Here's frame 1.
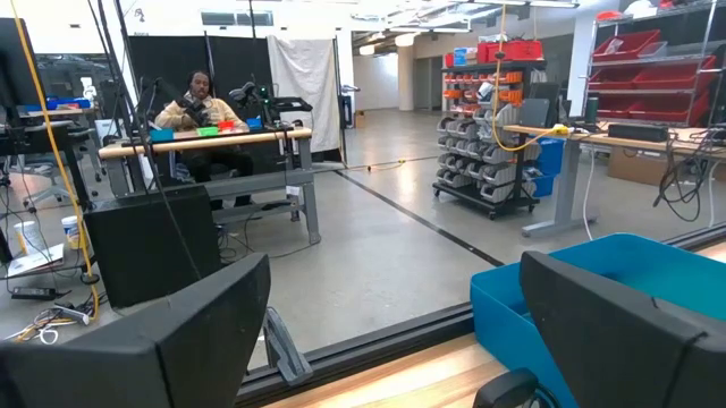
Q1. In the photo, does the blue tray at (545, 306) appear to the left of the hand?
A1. no

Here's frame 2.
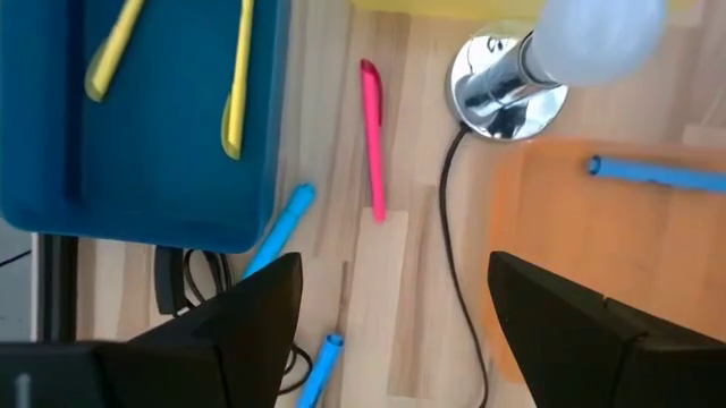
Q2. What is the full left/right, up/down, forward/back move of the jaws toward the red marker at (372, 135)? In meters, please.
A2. left 0.005 m, up 0.006 m and forward 0.218 m

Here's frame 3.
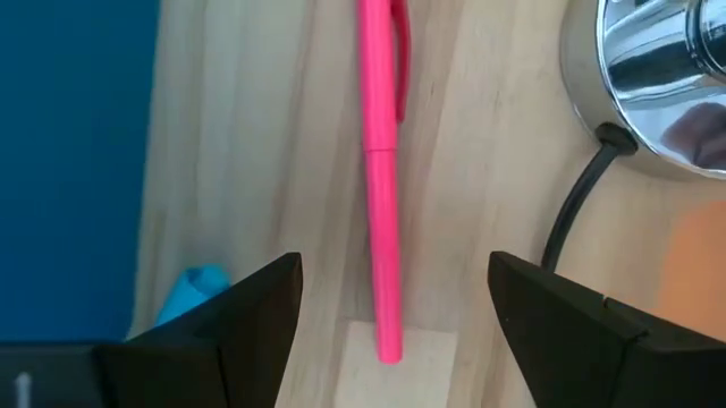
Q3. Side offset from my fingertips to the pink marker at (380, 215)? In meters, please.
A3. left 0.005 m

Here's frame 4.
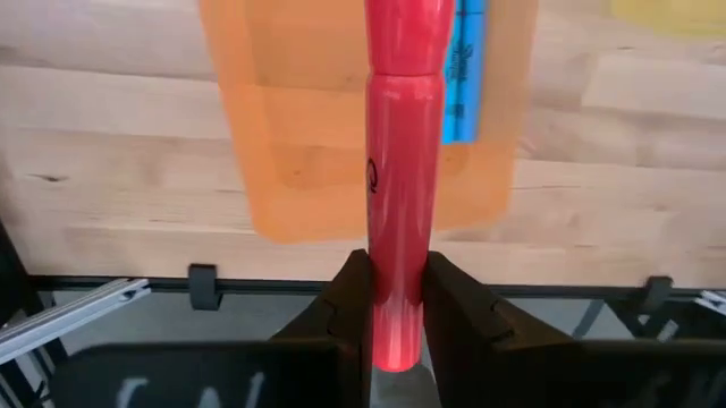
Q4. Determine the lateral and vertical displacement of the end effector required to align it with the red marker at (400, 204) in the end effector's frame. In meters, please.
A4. left 0.002 m and up 0.027 m

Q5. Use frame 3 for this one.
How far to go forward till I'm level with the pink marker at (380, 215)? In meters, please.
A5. approximately 0.020 m

